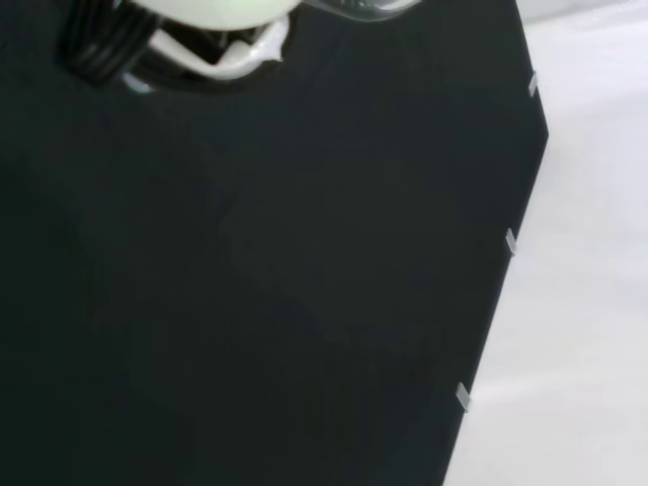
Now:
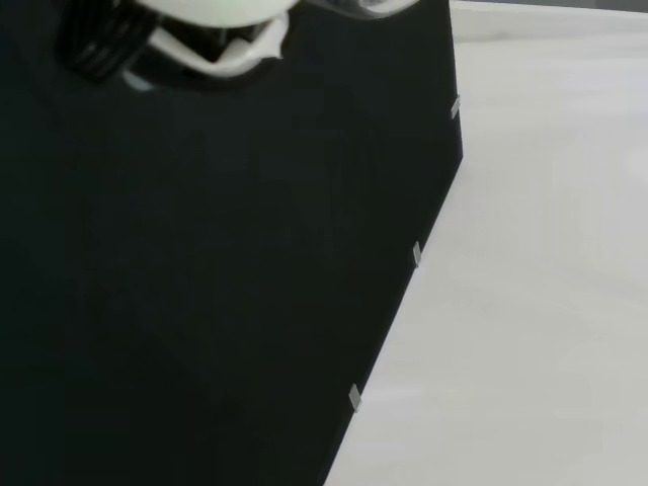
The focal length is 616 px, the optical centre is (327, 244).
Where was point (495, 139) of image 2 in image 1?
[583, 112]
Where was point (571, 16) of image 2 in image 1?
out of view
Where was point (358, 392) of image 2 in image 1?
[466, 391]
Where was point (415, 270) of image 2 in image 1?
[511, 259]
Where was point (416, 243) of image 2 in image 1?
[509, 230]
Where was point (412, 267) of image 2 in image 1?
[508, 256]
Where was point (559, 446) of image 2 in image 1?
out of view
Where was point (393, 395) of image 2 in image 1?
[504, 390]
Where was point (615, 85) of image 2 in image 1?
out of view
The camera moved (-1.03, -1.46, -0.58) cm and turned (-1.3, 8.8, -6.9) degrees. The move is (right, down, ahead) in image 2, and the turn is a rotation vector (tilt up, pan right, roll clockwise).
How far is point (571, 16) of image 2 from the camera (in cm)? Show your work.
Same point in image 1: out of view, so can't triangulate
Depth by eye ≈ 119.2 cm
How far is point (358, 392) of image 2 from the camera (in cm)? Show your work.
Same point in image 1: (466, 391)
Lens distortion: small
Without the rotation = (466, 391) rotated by (1.3, -8.8, 6.9) degrees = (352, 383)
Parallax in y = 383 - 392 = -9 px, too small to triangulate
Depth by eye ≈ 82.5 cm
